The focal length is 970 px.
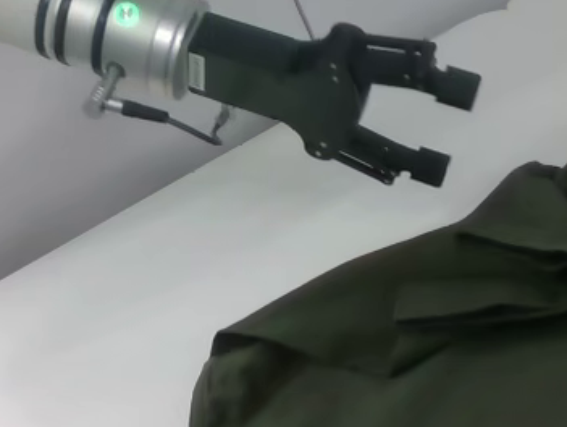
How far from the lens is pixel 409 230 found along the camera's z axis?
0.62m

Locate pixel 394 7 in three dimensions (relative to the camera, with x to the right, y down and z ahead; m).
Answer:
(0.099, -0.183, 0.871)

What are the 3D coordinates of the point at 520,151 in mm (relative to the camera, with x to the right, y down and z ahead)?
(151, -40, 642)

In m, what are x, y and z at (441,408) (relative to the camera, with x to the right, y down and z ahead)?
(0.071, 0.088, 0.462)

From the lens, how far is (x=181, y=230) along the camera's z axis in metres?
0.76

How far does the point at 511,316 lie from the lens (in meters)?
0.50

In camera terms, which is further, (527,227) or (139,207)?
(139,207)

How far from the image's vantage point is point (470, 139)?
68.4 centimetres

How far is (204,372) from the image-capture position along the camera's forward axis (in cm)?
55.1

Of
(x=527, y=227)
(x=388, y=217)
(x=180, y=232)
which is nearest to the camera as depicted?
(x=527, y=227)

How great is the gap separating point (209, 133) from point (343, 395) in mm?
405

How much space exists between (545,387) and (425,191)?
22.0 cm

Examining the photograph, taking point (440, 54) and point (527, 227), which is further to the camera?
point (440, 54)

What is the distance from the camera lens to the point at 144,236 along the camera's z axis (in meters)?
0.77

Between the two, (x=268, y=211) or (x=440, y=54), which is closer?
(x=268, y=211)

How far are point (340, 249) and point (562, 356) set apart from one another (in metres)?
0.20

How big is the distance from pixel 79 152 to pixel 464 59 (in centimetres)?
32.8

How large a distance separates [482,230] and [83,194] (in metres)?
0.41

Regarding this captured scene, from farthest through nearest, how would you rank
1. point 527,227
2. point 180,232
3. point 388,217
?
point 180,232, point 388,217, point 527,227

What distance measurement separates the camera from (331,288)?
21.74 inches

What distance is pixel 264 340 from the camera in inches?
21.40

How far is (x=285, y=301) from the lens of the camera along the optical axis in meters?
0.56
